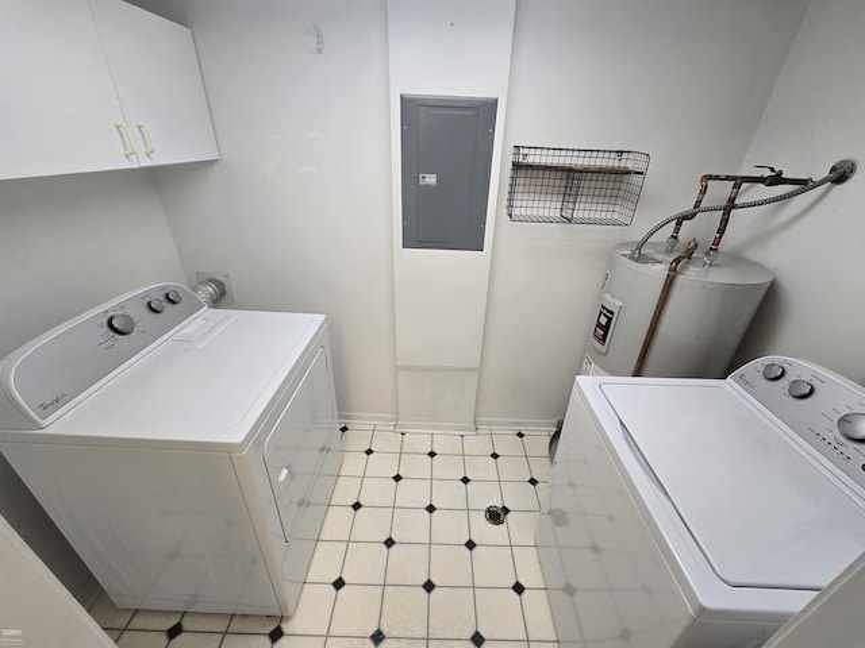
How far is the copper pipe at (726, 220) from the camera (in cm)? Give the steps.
Endpoints: (739, 178), (712, 253)
Physical span ≈ 32.1 cm
Span in pixels = √((739 - 712)² + (253 - 178)²) = 80 px
Focal length ≈ 360 px
Distance from the camera = focal length × physical span / span in pixels = 360 × 32.1 / 80 = 144.4 cm
